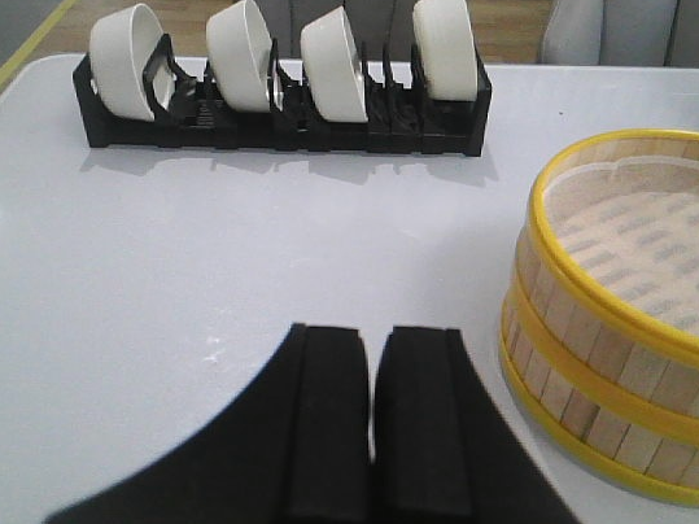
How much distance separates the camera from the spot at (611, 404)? roughly 357 mm
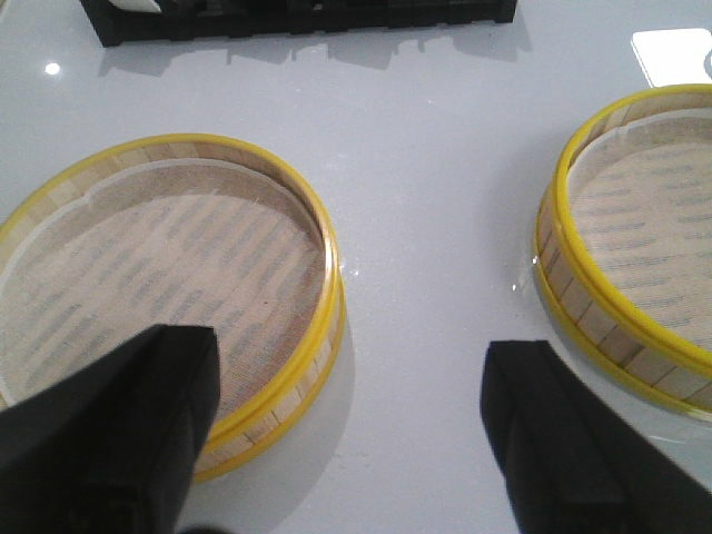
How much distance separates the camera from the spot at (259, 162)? roughly 382 mm
